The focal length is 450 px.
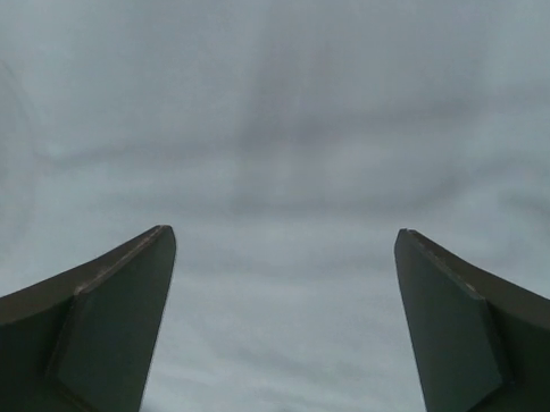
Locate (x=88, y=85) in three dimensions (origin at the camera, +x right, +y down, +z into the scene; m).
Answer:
(-0.126, -0.081, 0.300)

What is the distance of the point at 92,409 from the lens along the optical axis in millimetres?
94

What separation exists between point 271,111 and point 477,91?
127 mm

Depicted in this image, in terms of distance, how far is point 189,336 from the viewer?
1.067 feet

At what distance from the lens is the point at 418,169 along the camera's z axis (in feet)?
0.90

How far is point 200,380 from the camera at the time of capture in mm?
331

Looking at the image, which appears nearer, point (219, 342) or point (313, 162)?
point (313, 162)

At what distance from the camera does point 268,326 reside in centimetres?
31.3

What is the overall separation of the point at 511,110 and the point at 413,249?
180mm

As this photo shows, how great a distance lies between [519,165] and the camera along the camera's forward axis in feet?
0.87

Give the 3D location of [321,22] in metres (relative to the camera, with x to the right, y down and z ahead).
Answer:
(0.028, -0.113, 0.267)

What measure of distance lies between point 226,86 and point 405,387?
0.772ft

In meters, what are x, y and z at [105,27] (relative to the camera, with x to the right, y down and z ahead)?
(-0.112, -0.118, 0.290)

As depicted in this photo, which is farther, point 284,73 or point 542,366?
point 284,73

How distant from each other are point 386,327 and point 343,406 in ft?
0.22

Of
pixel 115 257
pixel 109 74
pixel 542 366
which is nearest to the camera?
pixel 542 366

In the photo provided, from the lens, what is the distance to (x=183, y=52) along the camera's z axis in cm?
28.5

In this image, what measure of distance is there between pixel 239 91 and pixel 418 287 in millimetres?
197

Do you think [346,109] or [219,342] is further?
[219,342]

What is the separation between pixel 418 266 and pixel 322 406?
232mm

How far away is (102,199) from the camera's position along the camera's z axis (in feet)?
1.03

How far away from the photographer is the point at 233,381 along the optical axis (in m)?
0.33

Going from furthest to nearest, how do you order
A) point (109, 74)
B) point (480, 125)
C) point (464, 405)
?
point (109, 74), point (480, 125), point (464, 405)
